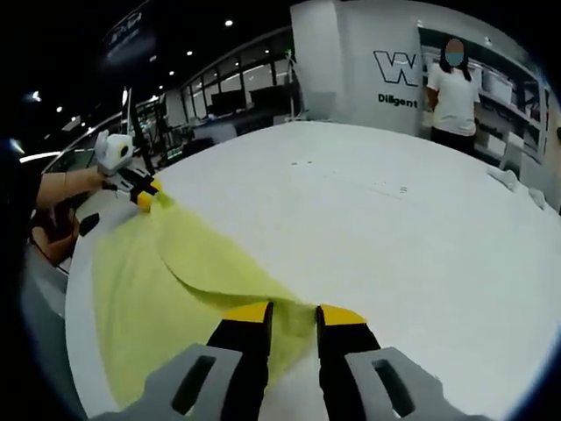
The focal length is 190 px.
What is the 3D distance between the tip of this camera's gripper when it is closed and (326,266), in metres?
0.050

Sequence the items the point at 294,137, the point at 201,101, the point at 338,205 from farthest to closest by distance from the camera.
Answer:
1. the point at 201,101
2. the point at 294,137
3. the point at 338,205

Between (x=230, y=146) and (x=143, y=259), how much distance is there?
20.58 inches

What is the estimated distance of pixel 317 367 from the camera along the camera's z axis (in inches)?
3.81

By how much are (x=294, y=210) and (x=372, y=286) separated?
0.468 ft

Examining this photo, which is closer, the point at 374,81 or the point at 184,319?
the point at 184,319

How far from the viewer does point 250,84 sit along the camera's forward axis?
10.514 ft

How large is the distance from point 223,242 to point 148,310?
119 millimetres

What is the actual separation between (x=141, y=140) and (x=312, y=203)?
830 mm

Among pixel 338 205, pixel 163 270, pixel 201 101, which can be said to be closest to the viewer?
pixel 163 270

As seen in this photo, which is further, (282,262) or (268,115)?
(268,115)

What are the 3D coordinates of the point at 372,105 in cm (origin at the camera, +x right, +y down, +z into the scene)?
(104.8, -146.5, 189.8)

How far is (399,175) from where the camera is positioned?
31.2 cm

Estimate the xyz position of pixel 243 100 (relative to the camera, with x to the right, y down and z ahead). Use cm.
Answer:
(-77.5, -193.4, 249.7)

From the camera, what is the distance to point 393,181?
296 millimetres

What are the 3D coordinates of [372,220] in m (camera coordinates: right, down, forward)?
(0.102, 0.002, 0.217)

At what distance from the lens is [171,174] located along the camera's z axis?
1.566 feet

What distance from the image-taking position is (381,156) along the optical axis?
0.403 m

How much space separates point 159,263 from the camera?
0.599 feet

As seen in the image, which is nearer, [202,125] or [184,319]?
[184,319]

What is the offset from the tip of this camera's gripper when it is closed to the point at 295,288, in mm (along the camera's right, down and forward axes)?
(-7, 5, 26)

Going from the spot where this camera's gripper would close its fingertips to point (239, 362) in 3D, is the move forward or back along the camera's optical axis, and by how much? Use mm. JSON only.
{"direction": "back", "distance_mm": 78}

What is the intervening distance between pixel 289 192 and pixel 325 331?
235mm

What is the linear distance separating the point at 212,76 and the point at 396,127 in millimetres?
4680

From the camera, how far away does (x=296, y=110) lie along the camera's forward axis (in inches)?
87.68

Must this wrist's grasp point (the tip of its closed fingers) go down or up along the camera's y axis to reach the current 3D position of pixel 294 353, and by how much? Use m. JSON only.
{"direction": "down", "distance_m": 0.037}

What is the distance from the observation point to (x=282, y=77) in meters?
2.765
